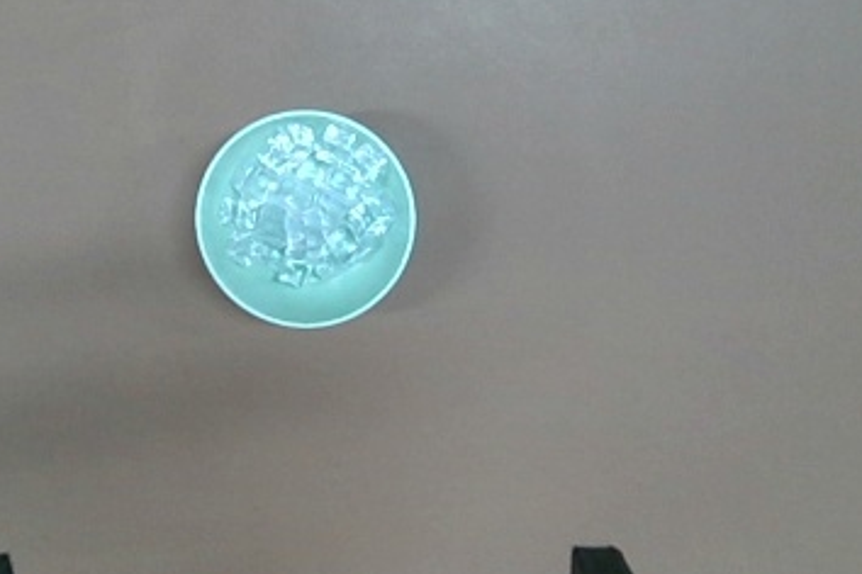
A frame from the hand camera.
1. Is the width of the green bowl at [320, 305] above 20 cm? Reply YES or NO.
NO.
2. depth of the green bowl at [320, 305]
In cm, please.
59.9 cm.
